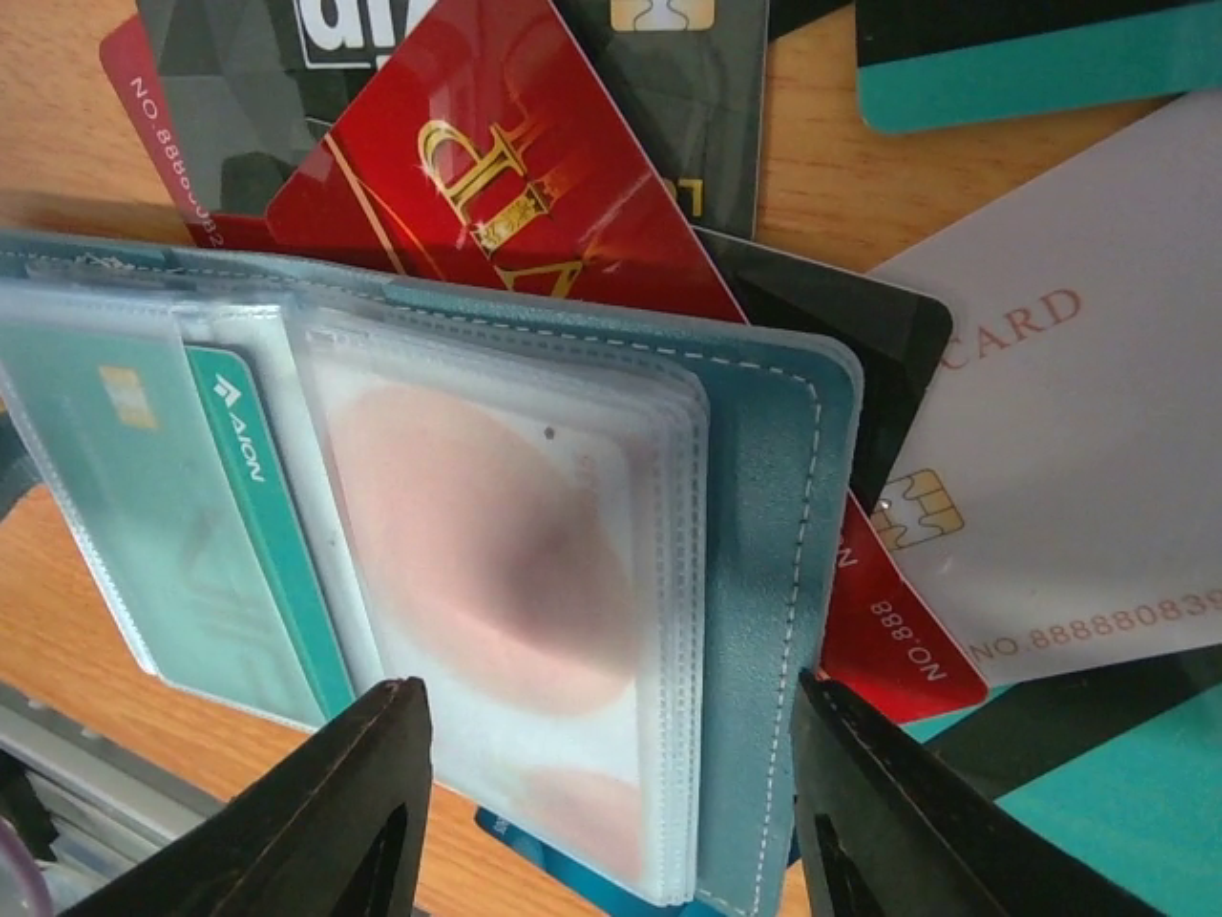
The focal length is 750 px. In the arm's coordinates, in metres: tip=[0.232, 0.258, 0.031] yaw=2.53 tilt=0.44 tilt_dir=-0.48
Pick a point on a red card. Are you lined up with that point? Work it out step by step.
Red card: at (888, 648)
Spot straight below the gripper: (628, 688)
Error right in the image ≈ 0.030 m
Error up in the image ≈ 0.005 m
Image right, in the arm's axes = (cos(yaw), sin(yaw)) = (cos(2.53), sin(2.53)) = (-0.819, 0.574)
Image up, in the arm's axes = (-sin(yaw), cos(yaw)) = (-0.574, -0.819)
Move = error right · image right + error up · image up = 0.030 · (-0.819, 0.574) + 0.005 · (-0.574, -0.819) = (-0.027, 0.013) m
New position = tip + move = (0.232, 0.258) + (-0.027, 0.013) = (0.205, 0.271) m
Distance to move = √((-0.027)² + 0.013²) = 0.030 m
Lined up (within 0.02 m)? 0.030 ≥ 0.02, so no
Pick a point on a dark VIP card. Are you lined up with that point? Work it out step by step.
Dark VIP card: at (676, 62)
Spot straight below the gripper: (628, 688)
Error right in the image ≈ -0.001 m
Error up in the image ≈ 0.073 m
Image right, in the arm's axes = (cos(yaw), sin(yaw)) = (cos(2.53), sin(2.53)) = (-0.819, 0.574)
Image up, in the arm's axes = (-sin(yaw), cos(yaw)) = (-0.574, -0.819)
Move = error right · image right + error up · image up = -0.001 · (-0.819, 0.574) + 0.073 · (-0.574, -0.819) = (-0.041, -0.060) m
New position = tip + move = (0.232, 0.258) + (-0.041, -0.060) = (0.191, 0.198) m
Distance to move = √((-0.041)² + (-0.060)²) = 0.073 m
Lined up (within 0.02 m)? 0.073 ≥ 0.02, so no
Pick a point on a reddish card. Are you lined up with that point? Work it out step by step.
Reddish card: at (485, 163)
Spot straight below the gripper: (628, 688)
Error right in the image ≈ -0.023 m
Error up in the image ≈ 0.063 m
Image right, in the arm's axes = (cos(yaw), sin(yaw)) = (cos(2.53), sin(2.53)) = (-0.819, 0.574)
Image up, in the arm's axes = (-sin(yaw), cos(yaw)) = (-0.574, -0.819)
Move = error right · image right + error up · image up = -0.023 · (-0.819, 0.574) + 0.063 · (-0.574, -0.819) = (-0.017, -0.065) m
New position = tip + move = (0.232, 0.258) + (-0.017, -0.065) = (0.215, 0.193) m
Distance to move = √((-0.017)² + (-0.065)²) = 0.067 m
Lined up (within 0.02 m)? 0.067 ≥ 0.02, so no
